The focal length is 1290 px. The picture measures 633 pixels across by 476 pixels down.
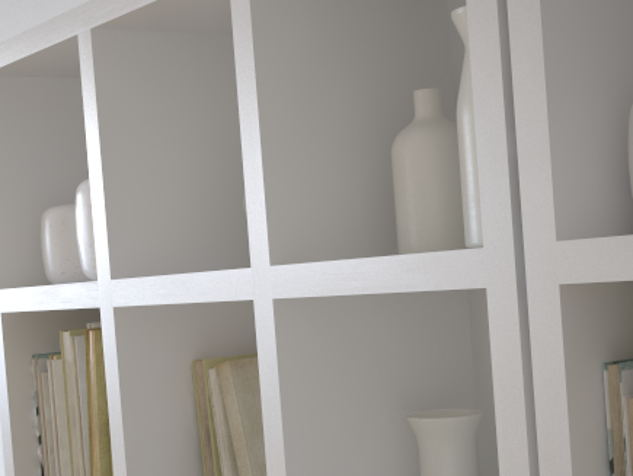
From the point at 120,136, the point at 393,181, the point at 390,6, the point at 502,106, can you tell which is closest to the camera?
the point at 502,106

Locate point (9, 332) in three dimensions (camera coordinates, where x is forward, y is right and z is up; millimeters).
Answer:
(2204, -533, -163)

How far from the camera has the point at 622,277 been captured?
1167mm

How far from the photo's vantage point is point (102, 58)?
75.0 inches

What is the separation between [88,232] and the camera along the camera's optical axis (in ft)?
6.64

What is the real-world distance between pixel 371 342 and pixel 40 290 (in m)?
0.66

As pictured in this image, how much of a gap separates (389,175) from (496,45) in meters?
0.45

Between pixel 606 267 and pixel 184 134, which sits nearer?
pixel 606 267

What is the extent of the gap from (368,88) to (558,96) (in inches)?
19.1

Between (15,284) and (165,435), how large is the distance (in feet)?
1.54

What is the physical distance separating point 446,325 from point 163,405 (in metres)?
0.46

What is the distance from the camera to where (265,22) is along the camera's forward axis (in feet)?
5.24

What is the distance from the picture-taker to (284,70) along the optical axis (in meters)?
1.61

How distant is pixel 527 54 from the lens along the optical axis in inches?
49.0

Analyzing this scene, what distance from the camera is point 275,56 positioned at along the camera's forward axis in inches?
63.1

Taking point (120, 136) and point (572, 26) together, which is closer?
point (572, 26)

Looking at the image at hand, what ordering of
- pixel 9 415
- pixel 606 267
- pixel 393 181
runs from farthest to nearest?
pixel 9 415 → pixel 393 181 → pixel 606 267

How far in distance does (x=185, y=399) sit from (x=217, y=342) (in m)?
0.10

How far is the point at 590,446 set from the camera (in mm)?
1236

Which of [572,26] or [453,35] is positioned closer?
[572,26]

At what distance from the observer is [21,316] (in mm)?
2220

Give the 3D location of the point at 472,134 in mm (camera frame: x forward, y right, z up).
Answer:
(1431, 168, 111)

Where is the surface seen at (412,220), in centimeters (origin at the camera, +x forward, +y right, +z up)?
(158, 12, 2)
